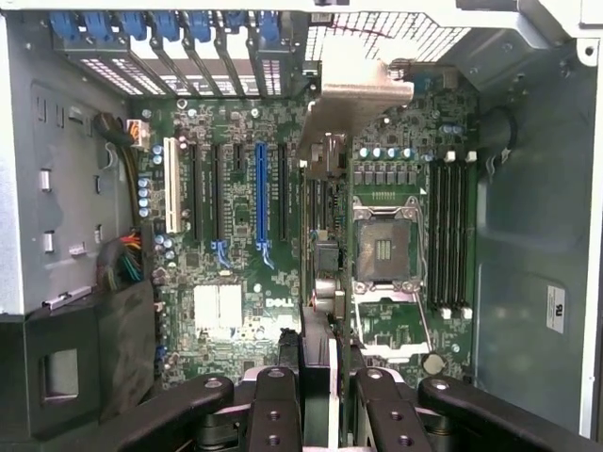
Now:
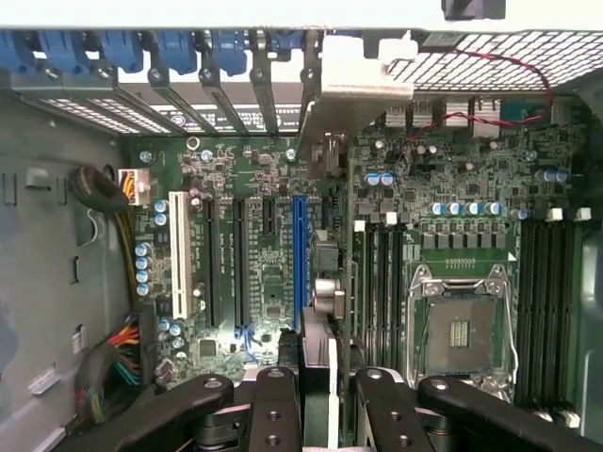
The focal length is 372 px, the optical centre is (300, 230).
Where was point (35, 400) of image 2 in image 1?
[73, 259]
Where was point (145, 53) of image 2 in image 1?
[148, 28]
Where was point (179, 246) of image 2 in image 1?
[171, 178]
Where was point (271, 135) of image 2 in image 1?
[240, 98]
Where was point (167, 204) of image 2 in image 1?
[162, 148]
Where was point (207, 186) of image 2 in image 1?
[192, 136]
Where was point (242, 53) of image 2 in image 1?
[208, 28]
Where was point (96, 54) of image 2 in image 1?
[117, 28]
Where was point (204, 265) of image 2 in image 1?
[190, 195]
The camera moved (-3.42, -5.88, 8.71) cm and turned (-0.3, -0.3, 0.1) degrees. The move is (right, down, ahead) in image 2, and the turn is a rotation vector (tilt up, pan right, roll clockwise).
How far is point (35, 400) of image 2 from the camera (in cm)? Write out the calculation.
In image 1: (73, 259)
Lens distortion: small
With the camera's turn undone = (73, 259) rotated by (0.3, 0.3, -0.1) degrees = (76, 257)
Parallax in y = 257 − 400 = -143 px
Pixels from centre = 257 − 230 = 27 px
Depth = (focal length × move down − pixels from centre × move ahead) ÷ parallax = (372 × (-5.88) − 27 × 8.71) ÷ (-143) = (-2187.36 − 235.17) ÷ (-143) = -2422.53 ÷ (-143) = 16.9 cm
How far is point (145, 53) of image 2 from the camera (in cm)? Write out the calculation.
In image 1: (148, 28)
Lens distortion: small
With the camera's turn undone = (148, 28) rotated by (0.3, 0.3, -0.1) degrees = (149, 26)
Parallax in y = 26 − 53 = -27 px
Pixels from centre = 26 − 230 = -204 px
Depth = (focal length × move down − pixels from centre × move ahead) ÷ parallax = (372 × (-5.88) − (-204) × 8.71) ÷ (-27) = (-2187.36 − (-1776.84)) ÷ (-27) = -410.52 ÷ (-27) = 15.2 cm
